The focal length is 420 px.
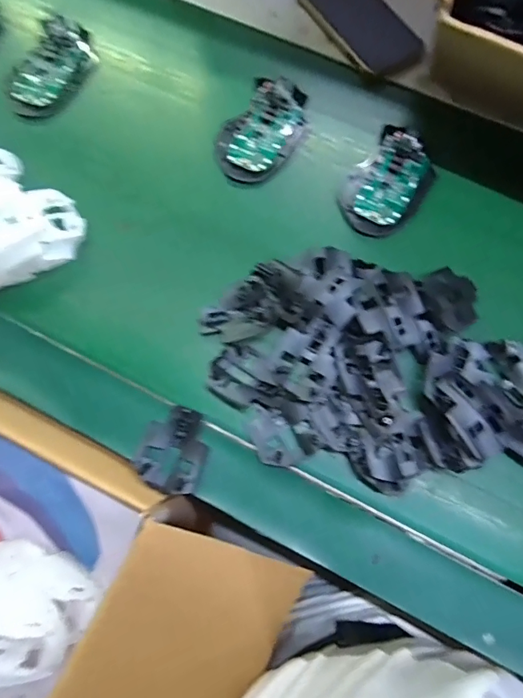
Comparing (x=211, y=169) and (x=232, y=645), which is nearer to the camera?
(x=232, y=645)

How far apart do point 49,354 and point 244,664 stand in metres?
0.31

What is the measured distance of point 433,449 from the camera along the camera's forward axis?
12.54 inches

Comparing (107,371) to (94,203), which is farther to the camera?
(94,203)

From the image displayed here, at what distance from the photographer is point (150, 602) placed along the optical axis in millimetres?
295

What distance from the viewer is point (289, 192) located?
1.347 ft

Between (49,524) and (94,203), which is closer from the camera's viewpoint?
(49,524)

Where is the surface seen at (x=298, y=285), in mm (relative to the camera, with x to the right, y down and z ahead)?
(31, -53, 354)

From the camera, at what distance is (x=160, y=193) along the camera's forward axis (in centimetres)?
40.7

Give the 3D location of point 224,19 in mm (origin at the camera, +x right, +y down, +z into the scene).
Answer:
(-42, -367, 466)

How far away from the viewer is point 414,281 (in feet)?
1.15

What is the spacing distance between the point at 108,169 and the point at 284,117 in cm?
18.1

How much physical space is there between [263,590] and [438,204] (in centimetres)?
37.8

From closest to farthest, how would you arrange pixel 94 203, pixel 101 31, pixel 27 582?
pixel 27 582 → pixel 94 203 → pixel 101 31

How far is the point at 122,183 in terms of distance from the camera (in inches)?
16.01

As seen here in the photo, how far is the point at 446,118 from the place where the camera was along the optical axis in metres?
0.44

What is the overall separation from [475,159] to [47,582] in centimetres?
56.4

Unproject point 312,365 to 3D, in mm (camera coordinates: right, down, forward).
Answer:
(42, 14, 348)

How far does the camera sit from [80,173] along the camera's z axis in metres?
0.41

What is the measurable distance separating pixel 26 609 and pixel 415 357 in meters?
0.35

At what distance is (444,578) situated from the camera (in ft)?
1.04

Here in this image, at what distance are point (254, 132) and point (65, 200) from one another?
190 millimetres

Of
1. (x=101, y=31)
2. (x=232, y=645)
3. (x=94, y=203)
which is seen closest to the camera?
(x=232, y=645)
